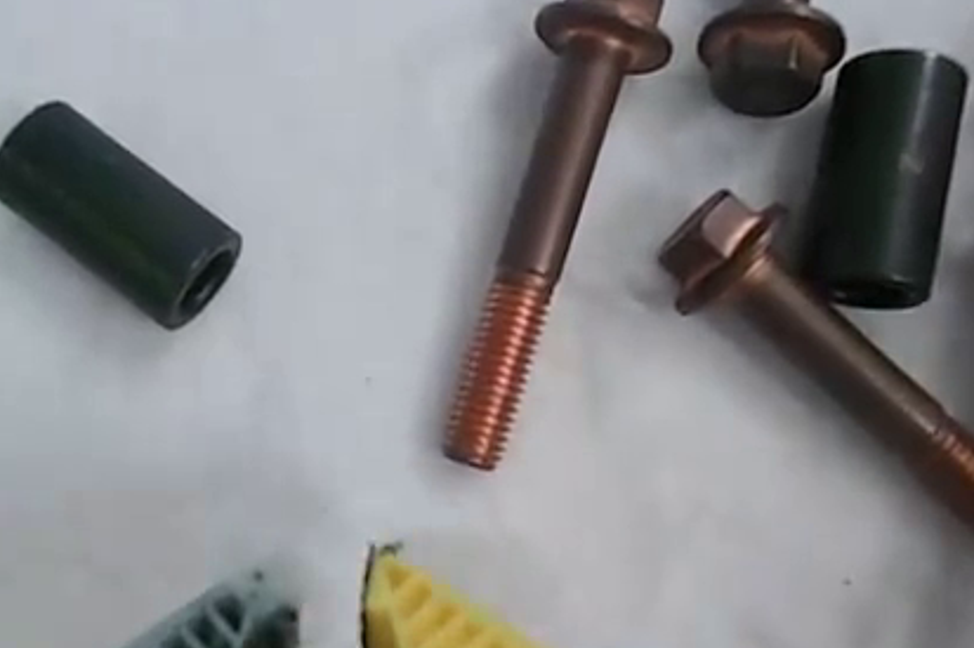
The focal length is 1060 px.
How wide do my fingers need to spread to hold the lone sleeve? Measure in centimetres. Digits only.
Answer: 1.8
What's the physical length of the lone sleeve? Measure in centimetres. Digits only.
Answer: 3.8
